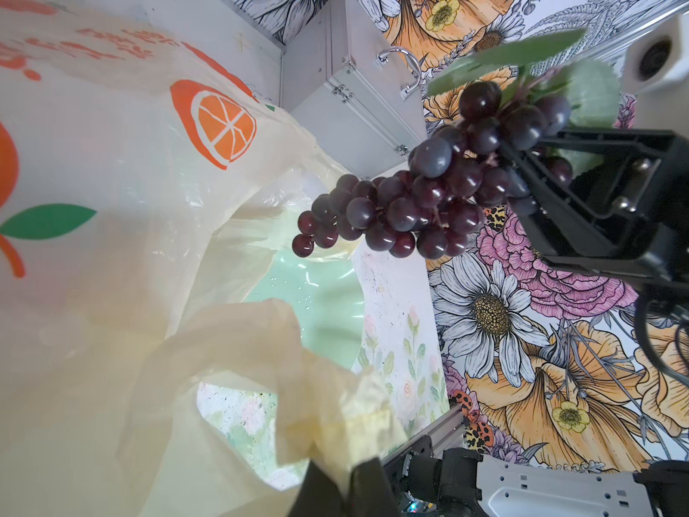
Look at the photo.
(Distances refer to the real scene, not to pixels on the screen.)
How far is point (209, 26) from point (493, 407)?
I get 96.8 centimetres.

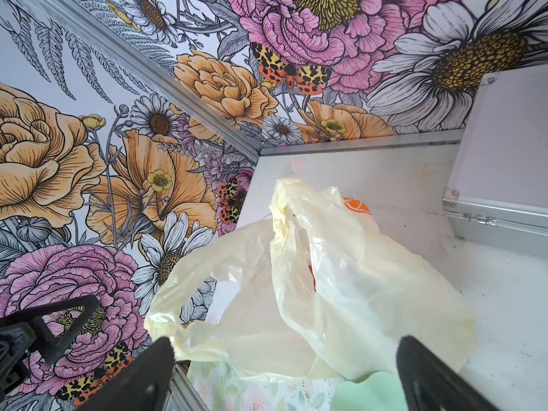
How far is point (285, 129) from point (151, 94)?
I get 36.7 centimetres.

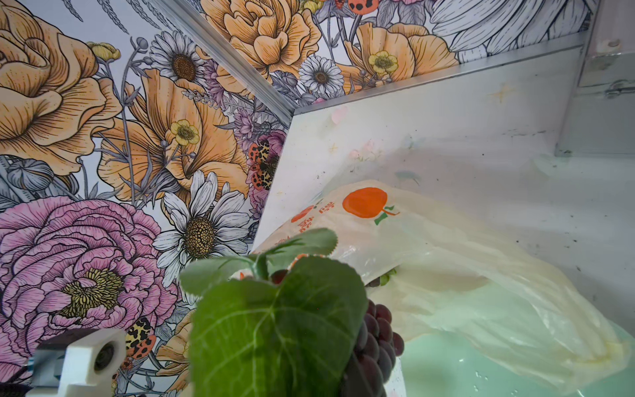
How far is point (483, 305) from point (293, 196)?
I get 45.2 centimetres.

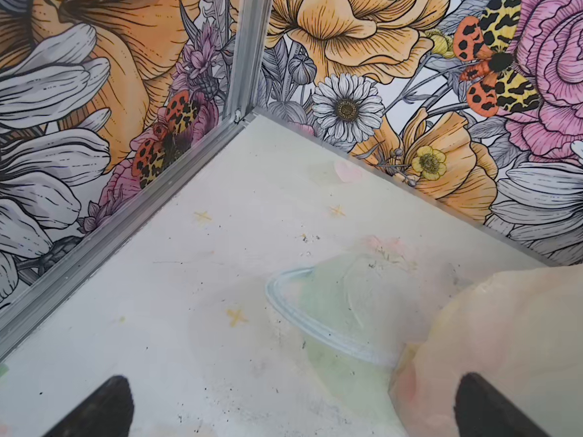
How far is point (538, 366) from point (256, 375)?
I get 23.6 centimetres.

